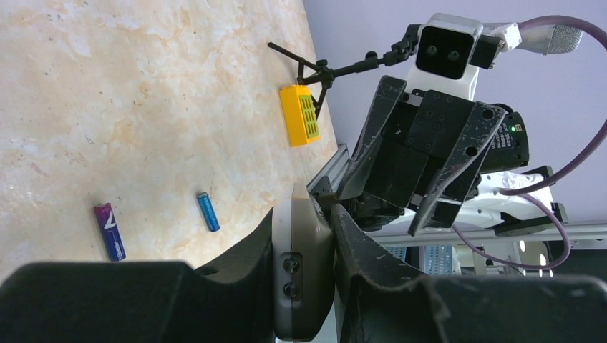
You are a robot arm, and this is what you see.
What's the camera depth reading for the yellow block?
51.4 centimetres, roughly.
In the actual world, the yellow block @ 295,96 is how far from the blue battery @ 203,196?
Just about 26.4 centimetres.
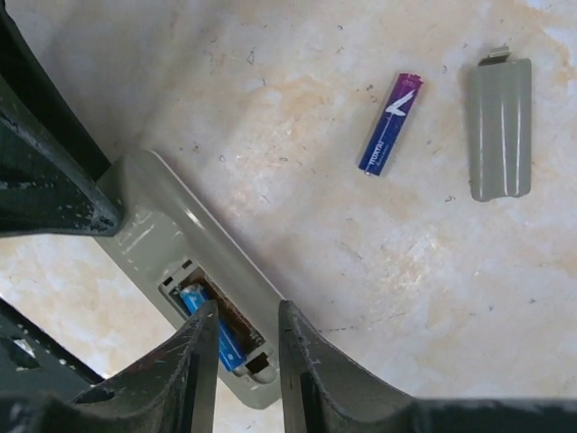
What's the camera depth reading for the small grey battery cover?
17.6 centimetres, roughly.
